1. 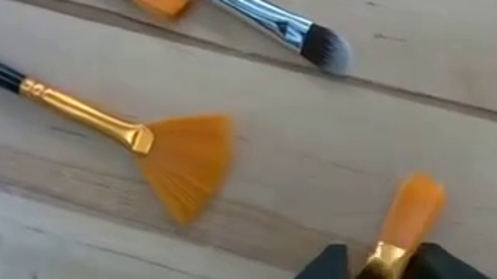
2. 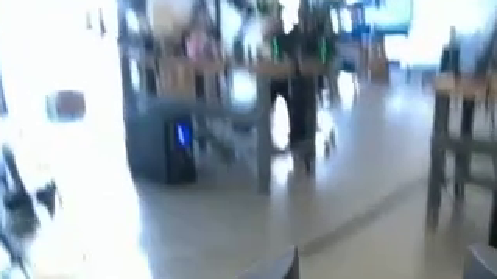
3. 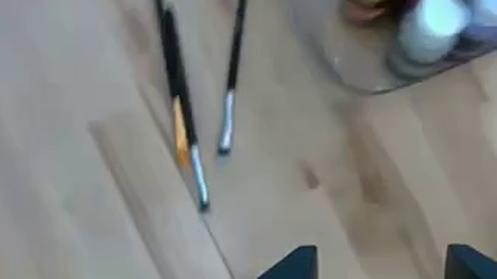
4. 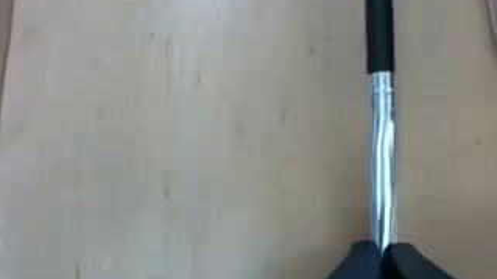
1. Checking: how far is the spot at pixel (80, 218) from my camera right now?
The camera is 12 centimetres from the spot at pixel (80, 218).
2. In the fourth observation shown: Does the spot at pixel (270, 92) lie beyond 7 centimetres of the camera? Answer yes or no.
Yes.
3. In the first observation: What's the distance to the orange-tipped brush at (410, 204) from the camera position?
It's about 11 centimetres away.
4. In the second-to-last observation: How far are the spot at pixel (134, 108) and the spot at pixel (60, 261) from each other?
I'd say 12 centimetres.
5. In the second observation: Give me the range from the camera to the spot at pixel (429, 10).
It's about 449 centimetres away.
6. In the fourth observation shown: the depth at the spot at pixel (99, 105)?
Maybe 13 centimetres.
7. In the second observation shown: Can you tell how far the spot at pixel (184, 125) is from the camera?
Estimated at 354 centimetres.
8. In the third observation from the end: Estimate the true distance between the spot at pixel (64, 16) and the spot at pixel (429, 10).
Best guess: 303 centimetres.
